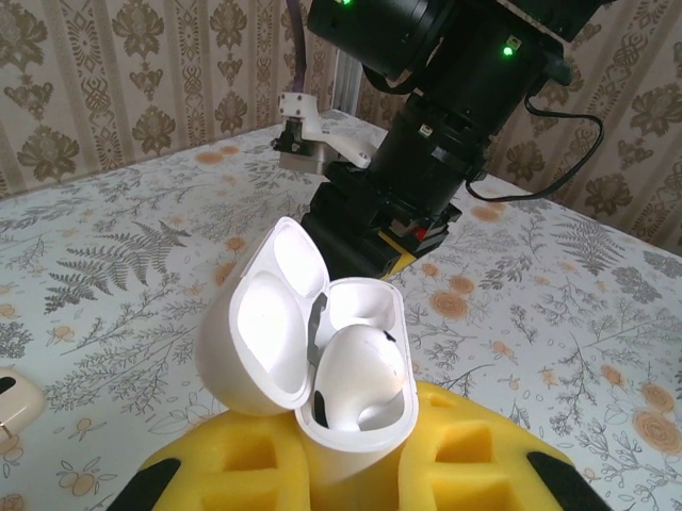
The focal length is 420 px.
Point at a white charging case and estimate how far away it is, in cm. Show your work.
Pixel: (358, 440)
Edge pixels: (222, 287), (417, 417)
Apparent size = √((417 - 222)² + (417 - 287)²) = 234 px
Actual size ≈ 3.8 cm
Depth = focal length × actual size / apparent size = 420 × 3.8 / 234 = 6.8 cm
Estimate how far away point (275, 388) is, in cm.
6.2
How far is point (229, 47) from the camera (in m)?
0.642
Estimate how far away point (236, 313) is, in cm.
6.2
